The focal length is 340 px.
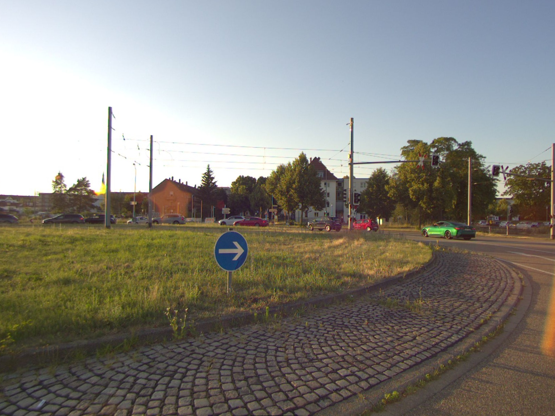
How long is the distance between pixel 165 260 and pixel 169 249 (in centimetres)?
195

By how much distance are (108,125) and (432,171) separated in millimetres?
37965

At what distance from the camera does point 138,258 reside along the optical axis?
776cm

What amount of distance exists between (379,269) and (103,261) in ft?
20.1

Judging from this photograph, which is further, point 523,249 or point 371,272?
point 523,249

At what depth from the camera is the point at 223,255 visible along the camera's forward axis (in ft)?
17.0

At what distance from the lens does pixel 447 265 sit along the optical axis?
9523mm

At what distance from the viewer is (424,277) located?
7.55 metres

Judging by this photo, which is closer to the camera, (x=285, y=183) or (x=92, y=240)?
(x=92, y=240)

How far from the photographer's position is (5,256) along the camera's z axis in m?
7.89

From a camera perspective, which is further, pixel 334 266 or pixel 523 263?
pixel 523 263

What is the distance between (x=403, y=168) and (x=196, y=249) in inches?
1655

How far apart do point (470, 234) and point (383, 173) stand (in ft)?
118

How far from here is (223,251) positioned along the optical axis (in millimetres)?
5160

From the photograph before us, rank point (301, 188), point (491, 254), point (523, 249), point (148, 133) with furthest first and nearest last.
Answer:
point (301, 188) → point (148, 133) → point (523, 249) → point (491, 254)

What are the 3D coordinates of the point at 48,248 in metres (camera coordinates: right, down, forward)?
(-6.32, 1.08, 9.28)

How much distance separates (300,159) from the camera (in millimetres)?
59027

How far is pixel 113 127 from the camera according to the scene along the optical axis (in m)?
25.0

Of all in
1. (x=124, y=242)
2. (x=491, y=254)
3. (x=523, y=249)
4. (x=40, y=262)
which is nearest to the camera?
(x=40, y=262)

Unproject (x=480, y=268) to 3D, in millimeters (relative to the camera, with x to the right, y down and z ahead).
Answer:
(5393, 1547, 9190)

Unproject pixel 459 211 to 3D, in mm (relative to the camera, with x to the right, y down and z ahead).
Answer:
(31745, 557, 60371)

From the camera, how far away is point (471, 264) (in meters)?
9.96

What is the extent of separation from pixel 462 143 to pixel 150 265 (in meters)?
54.6
